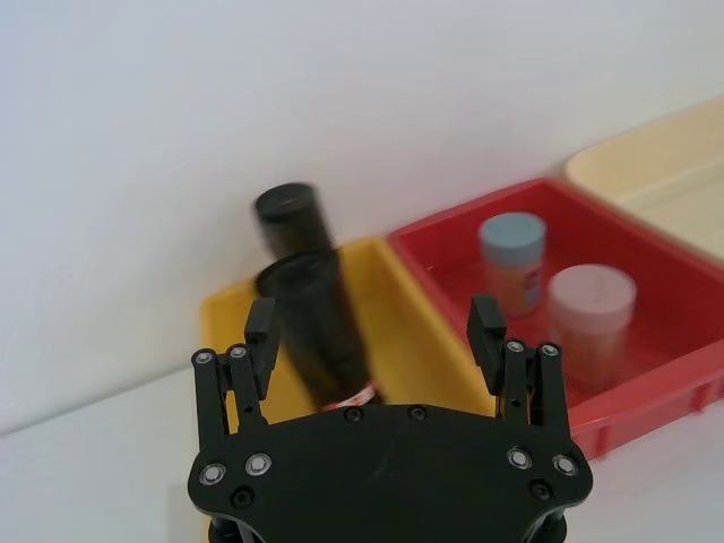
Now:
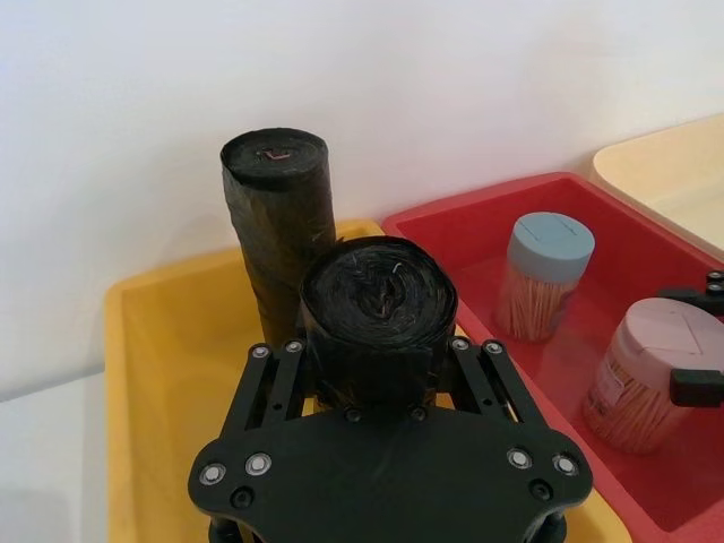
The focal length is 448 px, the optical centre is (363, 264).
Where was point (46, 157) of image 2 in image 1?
[161, 220]
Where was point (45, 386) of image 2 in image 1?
[170, 371]
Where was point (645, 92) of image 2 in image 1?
[621, 97]
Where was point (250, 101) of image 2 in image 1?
[281, 165]
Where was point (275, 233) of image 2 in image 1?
[290, 248]
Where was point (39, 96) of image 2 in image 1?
[155, 185]
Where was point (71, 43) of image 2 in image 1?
[171, 151]
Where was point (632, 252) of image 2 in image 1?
[598, 236]
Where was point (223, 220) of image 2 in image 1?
hidden
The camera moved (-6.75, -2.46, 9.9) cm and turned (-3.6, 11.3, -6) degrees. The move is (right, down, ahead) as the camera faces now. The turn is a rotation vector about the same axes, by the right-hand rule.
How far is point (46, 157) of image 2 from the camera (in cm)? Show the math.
In image 1: (161, 220)
Lens distortion: small
Corrected for the turn = (161, 220) rotated by (3.6, -11.3, 6) degrees = (48, 156)
Parallax in x = 48 − 46 = 2 px, too small to triangulate
Estimated depth ≈ 22.5 cm
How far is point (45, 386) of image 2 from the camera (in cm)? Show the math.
In image 1: (170, 371)
Lens distortion: small
Corrected for the turn = (170, 371) rotated by (3.6, -11.3, 6) degrees = (47, 325)
Parallax in y = 325 − 386 = -61 px
Pixels from centre = 325 − 264 = 61 px
Depth = (focal length × move down − pixels from centre × move ahead) / parallax = (448 × (-2.46) − 61 × 9.9) / (-61) = (-1102.08 − 603.9) / (-61) = -1705.98 / (-61) = 28.0 cm
